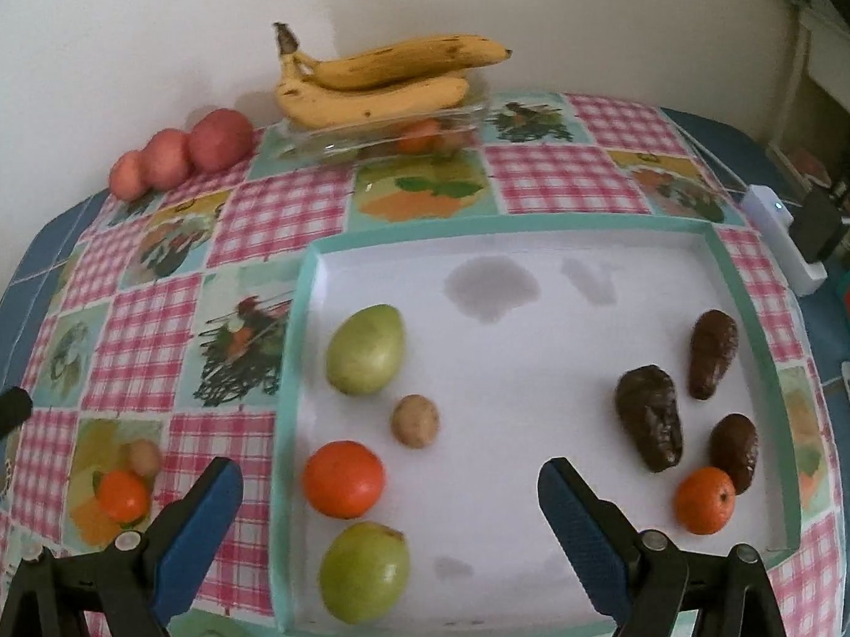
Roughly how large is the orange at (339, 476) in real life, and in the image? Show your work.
True size ~ 3.7 cm
Edge pixels: (315, 452), (370, 507)
Apparent size = sqrt((370 - 315)**2 + (507 - 452)**2) = 78 px
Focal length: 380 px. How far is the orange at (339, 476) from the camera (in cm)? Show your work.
Depth = focal length * true size / apparent size = 380 * 3.7 / 78 = 18.0 cm
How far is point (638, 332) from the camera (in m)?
0.197
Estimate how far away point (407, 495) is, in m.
0.185
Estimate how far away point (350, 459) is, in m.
0.170
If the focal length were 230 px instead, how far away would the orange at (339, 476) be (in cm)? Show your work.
Depth = focal length * true size / apparent size = 230 * 3.7 / 78 = 10.9 cm
